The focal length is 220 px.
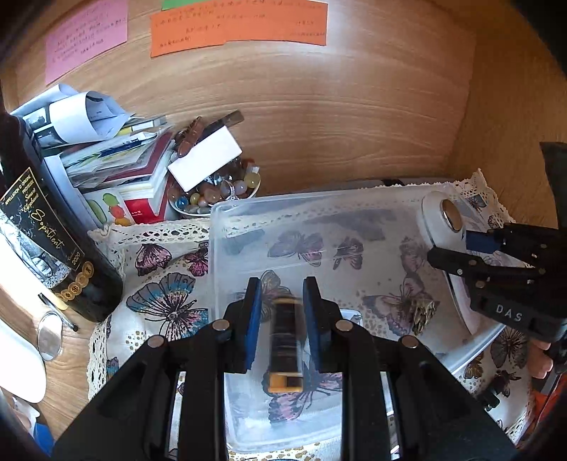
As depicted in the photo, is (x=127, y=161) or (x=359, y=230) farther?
(x=359, y=230)

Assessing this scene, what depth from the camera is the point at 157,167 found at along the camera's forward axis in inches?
6.77

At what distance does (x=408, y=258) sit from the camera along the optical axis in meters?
0.21

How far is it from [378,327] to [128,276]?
251 millimetres

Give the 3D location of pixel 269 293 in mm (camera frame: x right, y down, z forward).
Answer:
(-12, 56, 184)

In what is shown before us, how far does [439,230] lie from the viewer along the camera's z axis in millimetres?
142

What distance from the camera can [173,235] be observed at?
19.4cm

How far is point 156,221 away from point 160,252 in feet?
0.10

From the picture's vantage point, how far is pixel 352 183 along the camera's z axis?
1.077 feet

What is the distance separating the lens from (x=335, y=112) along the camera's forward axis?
0.850 ft

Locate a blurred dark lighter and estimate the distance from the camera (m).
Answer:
[285,349], 0.138 m

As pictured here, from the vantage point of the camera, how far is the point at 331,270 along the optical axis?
20.2cm

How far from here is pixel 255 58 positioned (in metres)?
0.19

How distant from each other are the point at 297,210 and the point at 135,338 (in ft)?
0.71

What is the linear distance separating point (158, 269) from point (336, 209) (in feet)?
0.69

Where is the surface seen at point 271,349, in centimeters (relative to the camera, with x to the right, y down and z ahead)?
(-0.8, 8.7, 14.0)

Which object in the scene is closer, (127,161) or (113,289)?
(127,161)

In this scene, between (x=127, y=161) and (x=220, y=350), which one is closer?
(x=220, y=350)

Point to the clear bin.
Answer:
(227,227)
